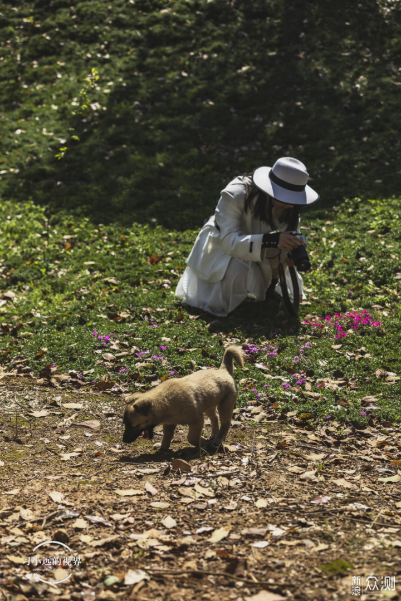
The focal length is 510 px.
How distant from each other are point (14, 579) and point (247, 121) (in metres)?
13.3

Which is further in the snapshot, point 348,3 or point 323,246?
point 348,3

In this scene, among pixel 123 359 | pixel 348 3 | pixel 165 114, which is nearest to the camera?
pixel 123 359

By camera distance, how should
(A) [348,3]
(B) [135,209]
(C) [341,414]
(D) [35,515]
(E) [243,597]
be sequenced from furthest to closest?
(A) [348,3] > (B) [135,209] > (C) [341,414] > (D) [35,515] > (E) [243,597]

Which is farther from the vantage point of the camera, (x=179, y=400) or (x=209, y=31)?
(x=209, y=31)

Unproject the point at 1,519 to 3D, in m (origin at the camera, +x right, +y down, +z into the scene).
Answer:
(-1.33, 1.47, 3.44)

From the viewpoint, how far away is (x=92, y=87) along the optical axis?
10.2 m

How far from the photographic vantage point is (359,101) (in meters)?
14.3

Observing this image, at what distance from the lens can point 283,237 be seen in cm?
675

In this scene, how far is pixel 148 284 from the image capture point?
342 inches

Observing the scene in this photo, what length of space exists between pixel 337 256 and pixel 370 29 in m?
11.2

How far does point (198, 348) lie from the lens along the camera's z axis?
6750 millimetres

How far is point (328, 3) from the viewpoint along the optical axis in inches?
691

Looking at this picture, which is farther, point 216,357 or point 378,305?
point 378,305

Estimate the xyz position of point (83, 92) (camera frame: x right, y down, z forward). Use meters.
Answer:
(-2.33, -4.14, 10.23)

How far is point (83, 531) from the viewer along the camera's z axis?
10.9ft

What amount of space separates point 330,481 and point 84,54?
16233 millimetres

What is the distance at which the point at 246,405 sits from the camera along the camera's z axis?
5535 millimetres

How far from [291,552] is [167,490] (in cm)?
112

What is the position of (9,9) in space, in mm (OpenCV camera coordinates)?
(-6744, -10277, 18141)

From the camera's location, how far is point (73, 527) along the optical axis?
337 cm

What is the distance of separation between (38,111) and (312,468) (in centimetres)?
1361

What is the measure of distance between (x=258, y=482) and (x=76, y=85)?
14.5 m
